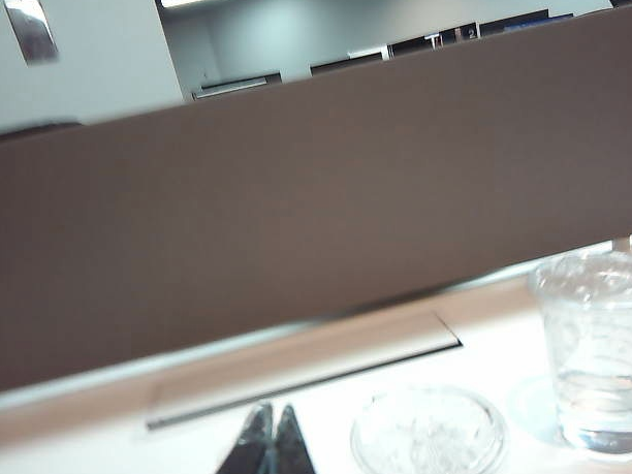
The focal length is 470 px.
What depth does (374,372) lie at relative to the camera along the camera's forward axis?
54.6cm

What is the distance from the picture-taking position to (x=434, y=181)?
2.064 feet

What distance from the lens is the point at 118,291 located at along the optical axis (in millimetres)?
622

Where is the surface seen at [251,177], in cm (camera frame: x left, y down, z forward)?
(8.2, -7.6, 59.8)

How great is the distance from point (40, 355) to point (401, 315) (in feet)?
1.612

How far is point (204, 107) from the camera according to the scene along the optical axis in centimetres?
56.7

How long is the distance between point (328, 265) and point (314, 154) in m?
0.156

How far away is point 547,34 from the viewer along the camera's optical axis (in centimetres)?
59.0

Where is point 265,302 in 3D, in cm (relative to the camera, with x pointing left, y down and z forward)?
(7.0, 9.1, 65.5)

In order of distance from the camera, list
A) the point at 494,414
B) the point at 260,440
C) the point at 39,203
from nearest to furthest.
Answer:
the point at 260,440
the point at 494,414
the point at 39,203

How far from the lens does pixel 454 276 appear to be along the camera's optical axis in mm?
680

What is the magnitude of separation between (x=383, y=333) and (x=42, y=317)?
0.447 metres

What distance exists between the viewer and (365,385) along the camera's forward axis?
1.724 feet

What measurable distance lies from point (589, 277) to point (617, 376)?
0.243 ft

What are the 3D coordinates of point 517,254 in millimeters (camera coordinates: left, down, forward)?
(-294, 26, 681)

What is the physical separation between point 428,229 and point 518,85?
21.9 cm

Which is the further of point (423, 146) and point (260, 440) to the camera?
point (423, 146)

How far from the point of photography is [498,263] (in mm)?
682

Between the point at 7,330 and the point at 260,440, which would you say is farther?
the point at 7,330

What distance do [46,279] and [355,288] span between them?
0.404 m

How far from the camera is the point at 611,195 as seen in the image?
0.671m

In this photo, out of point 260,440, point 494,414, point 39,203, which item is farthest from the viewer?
point 39,203
